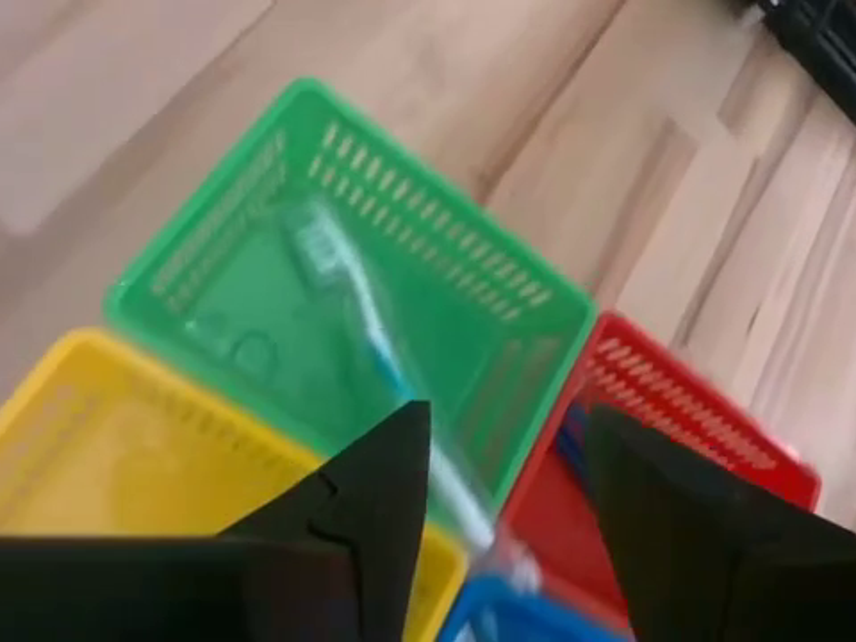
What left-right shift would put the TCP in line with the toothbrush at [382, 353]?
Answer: 4.5 cm to the left
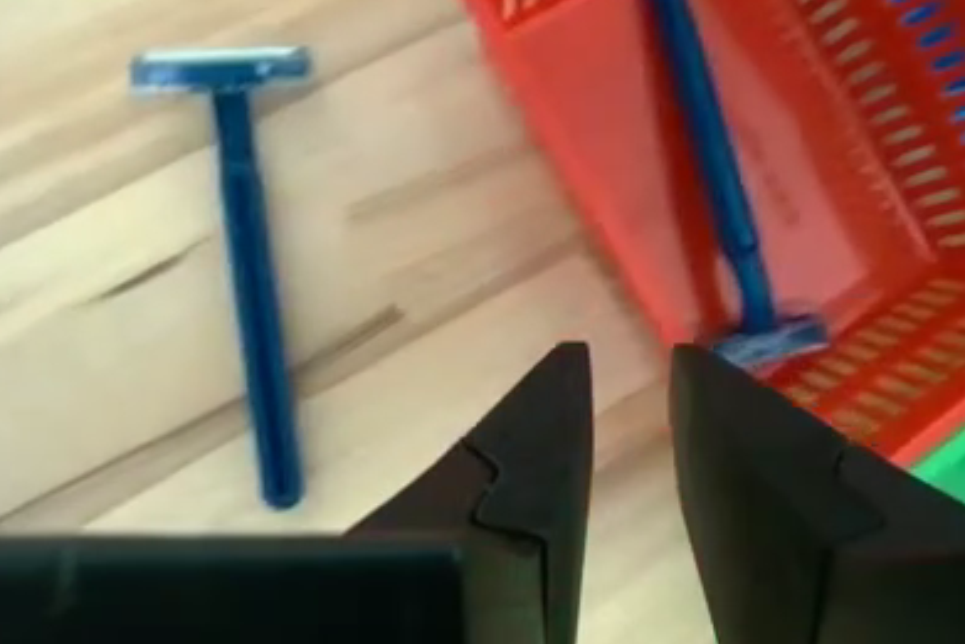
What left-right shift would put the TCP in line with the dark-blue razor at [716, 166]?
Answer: 3.1 cm to the right
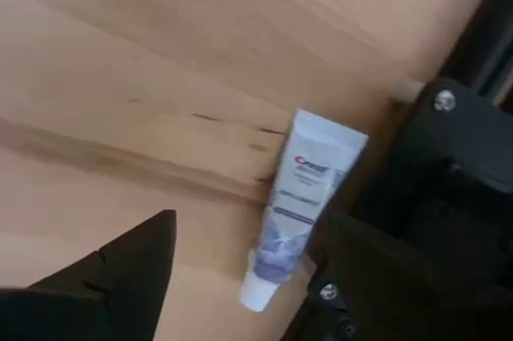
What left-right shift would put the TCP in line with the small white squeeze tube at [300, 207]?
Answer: 2.6 cm to the right
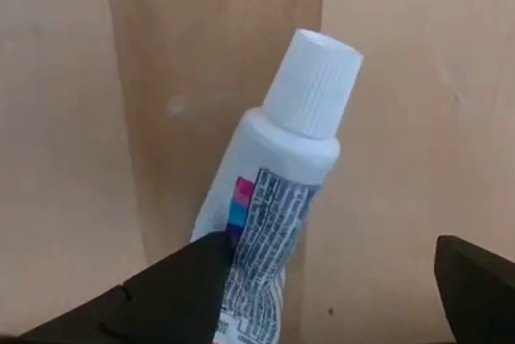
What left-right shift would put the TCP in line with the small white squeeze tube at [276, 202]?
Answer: 1.5 cm to the left
